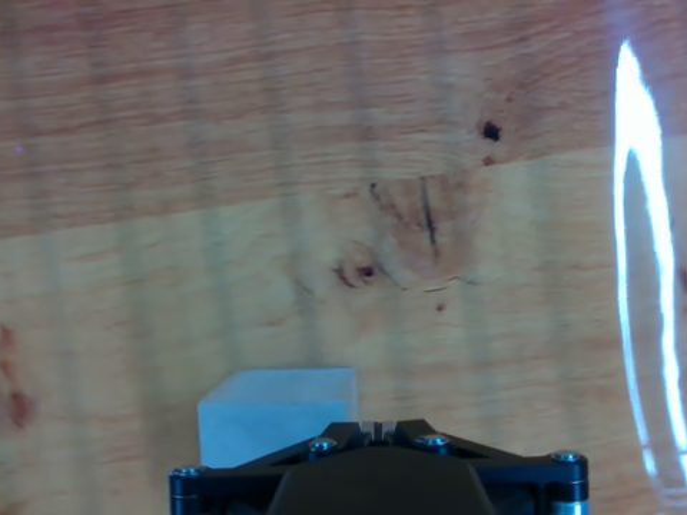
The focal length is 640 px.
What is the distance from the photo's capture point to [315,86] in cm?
31.0

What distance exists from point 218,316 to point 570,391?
0.174m

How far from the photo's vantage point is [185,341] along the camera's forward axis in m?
0.319

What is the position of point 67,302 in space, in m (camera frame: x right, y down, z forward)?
(-0.133, 0.022, 0.322)

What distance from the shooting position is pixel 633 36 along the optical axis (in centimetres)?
29.8

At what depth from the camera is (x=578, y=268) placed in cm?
30.4

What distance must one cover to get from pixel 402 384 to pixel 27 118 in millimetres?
220

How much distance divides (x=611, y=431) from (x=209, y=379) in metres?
0.197

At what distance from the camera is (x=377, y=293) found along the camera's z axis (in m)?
0.312

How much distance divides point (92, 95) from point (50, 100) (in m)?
0.020

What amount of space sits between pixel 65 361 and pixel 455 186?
207mm

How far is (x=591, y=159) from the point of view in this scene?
30.2cm

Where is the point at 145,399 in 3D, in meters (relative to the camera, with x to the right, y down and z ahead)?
(-0.096, 0.069, 0.321)

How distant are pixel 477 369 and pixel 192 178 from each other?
6.51 inches

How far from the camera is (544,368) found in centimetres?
30.7

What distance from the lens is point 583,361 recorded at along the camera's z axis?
306 mm

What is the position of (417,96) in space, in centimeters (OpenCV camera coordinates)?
(3.5, -7.6, 30.7)

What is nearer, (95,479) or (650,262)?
(650,262)

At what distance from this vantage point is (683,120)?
0.298 metres
